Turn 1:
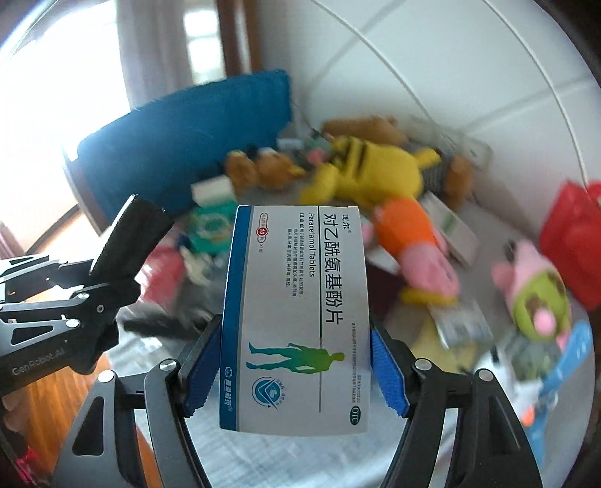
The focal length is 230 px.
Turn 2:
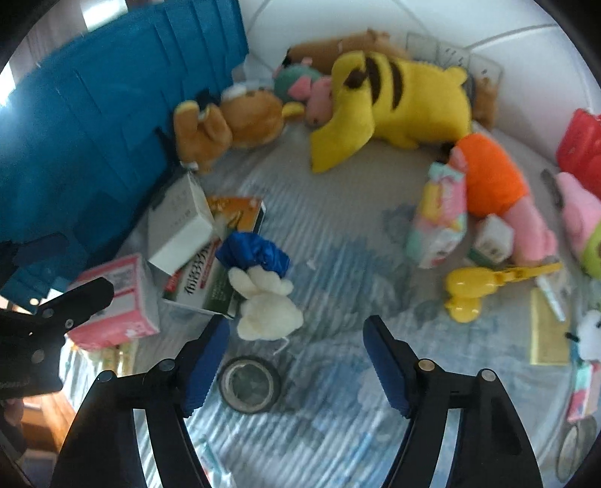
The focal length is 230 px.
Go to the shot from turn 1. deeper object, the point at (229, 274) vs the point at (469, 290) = The point at (469, 290).
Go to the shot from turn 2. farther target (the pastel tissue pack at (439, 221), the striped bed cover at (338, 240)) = The striped bed cover.
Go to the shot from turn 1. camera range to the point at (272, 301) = 10.5cm.
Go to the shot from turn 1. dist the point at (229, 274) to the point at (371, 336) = 7.5cm.
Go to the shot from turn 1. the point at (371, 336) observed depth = 9.9cm.
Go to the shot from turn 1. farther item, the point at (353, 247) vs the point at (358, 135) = The point at (358, 135).
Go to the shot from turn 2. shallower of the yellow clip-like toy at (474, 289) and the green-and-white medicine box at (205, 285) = The yellow clip-like toy.
